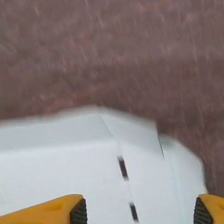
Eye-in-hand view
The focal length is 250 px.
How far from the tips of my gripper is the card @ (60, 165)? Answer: Measured from the fingertips, the card @ (60, 165) is 5.5 in away.
